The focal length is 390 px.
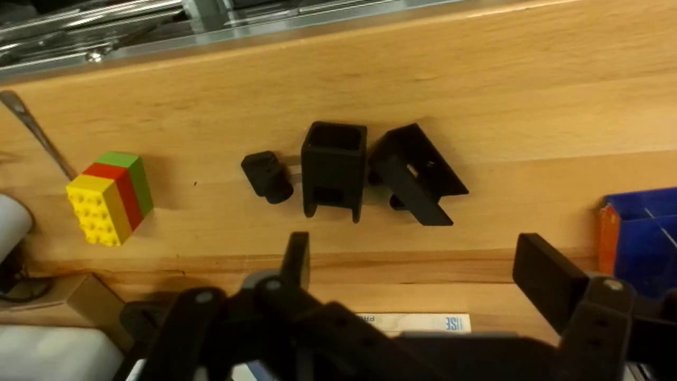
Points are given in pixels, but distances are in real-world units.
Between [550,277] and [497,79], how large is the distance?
18.2cm

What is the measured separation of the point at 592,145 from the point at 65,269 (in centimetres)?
59.2

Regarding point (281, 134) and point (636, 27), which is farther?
point (281, 134)

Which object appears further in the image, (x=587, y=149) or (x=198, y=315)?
(x=587, y=149)

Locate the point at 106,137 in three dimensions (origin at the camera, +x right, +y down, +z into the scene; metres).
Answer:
(-0.214, -0.051, 0.356)

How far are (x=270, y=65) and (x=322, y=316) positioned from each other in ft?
0.784

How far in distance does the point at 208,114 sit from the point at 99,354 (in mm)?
373

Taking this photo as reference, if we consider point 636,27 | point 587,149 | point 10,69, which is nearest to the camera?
point 636,27

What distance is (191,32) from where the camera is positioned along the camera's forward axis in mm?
381

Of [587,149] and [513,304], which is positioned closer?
[587,149]

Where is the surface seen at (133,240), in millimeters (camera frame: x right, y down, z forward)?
(-234, 54, 438)

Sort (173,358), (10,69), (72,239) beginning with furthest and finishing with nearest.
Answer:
(72,239), (10,69), (173,358)

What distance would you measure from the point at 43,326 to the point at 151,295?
15.7cm

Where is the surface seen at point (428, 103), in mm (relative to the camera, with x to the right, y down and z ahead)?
(66, -67, 292)

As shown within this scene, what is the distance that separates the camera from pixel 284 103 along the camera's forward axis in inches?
12.14

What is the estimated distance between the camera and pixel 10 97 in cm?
34.3

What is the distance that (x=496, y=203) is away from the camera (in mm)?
338

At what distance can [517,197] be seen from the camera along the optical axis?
331 mm

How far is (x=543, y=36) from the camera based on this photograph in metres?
0.253

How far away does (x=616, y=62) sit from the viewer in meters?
0.257

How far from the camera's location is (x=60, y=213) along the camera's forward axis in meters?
0.430

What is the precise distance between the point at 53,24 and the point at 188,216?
420mm

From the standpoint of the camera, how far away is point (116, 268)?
47.6 centimetres
